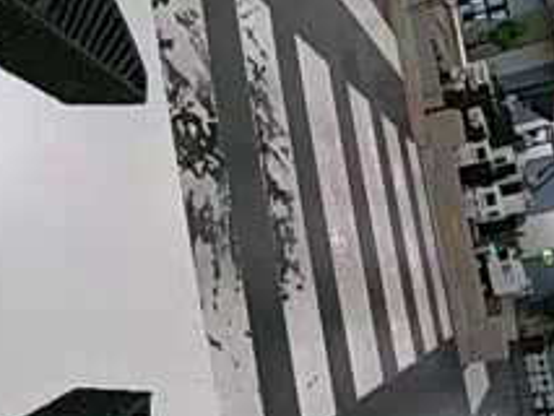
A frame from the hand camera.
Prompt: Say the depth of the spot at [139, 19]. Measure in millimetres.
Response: Its depth is about 764 millimetres.

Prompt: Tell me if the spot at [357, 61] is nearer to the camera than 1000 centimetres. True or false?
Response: True

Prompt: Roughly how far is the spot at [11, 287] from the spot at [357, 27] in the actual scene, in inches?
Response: Estimated: 194.9 inches.

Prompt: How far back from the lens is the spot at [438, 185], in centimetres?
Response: The spot at [438, 185] sits about 698.4 centimetres away.

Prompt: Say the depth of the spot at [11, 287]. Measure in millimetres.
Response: I'd say 502 millimetres.

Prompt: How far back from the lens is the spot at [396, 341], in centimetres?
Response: Roughly 403.0 centimetres from the viewpoint.

